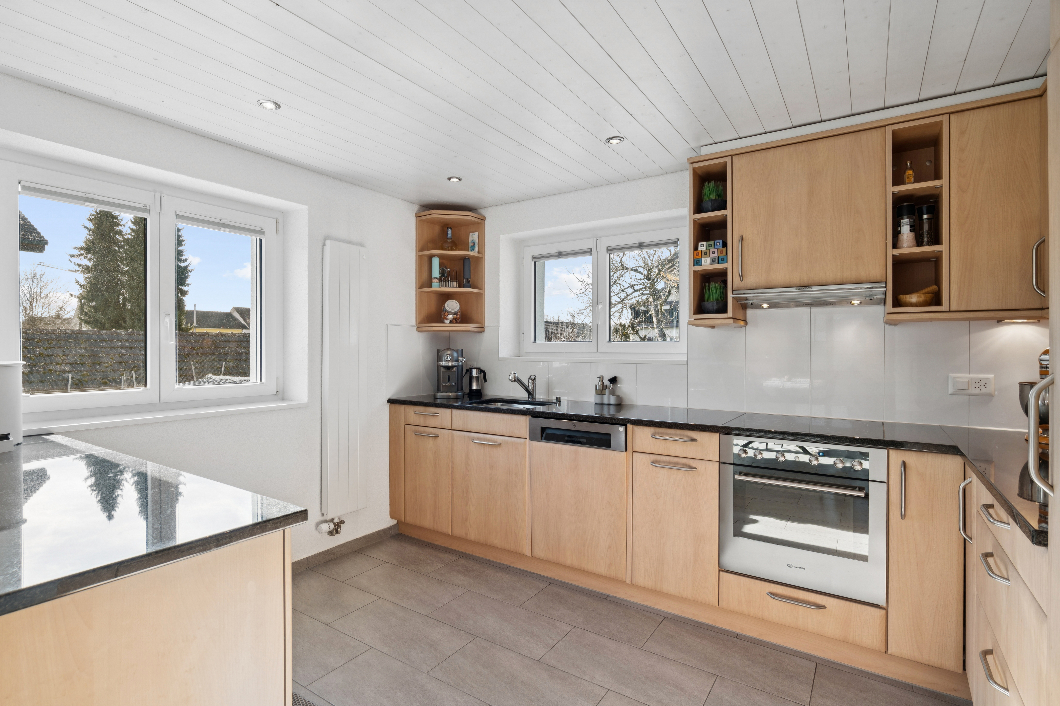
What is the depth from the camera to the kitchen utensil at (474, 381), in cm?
337.0
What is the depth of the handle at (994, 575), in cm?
124.1
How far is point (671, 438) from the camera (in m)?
2.27
